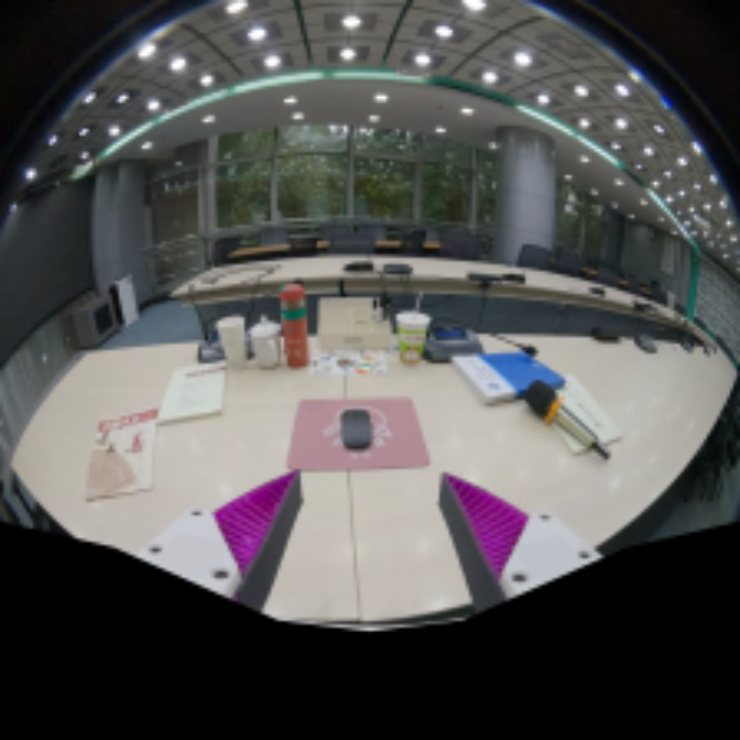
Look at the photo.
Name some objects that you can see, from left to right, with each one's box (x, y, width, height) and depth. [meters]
white book: [159, 363, 66, 60], 0.651 m
white paper cup: [215, 317, 33, 53], 0.698 m
white ceramic mug: [251, 317, 30, 53], 0.724 m
red thermos bottle: [281, 284, 30, 83], 0.692 m
red mouse pad: [287, 396, 142, 76], 0.543 m
beige box: [317, 297, 73, 53], 0.896 m
black computer mouse: [340, 410, 33, 39], 0.575 m
white paper cup: [396, 311, 33, 52], 0.741 m
white book: [453, 357, 62, 46], 0.681 m
blue folder: [479, 353, 86, 43], 0.735 m
black microphone: [525, 380, 86, 79], 0.577 m

